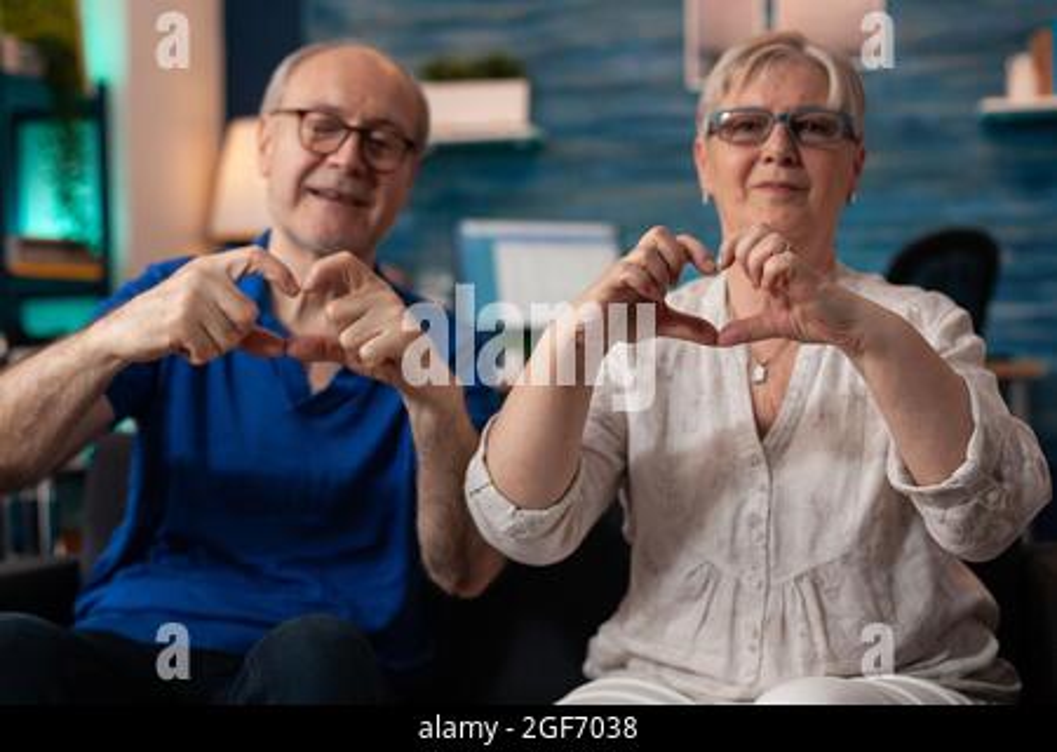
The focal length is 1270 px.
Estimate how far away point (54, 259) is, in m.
3.23
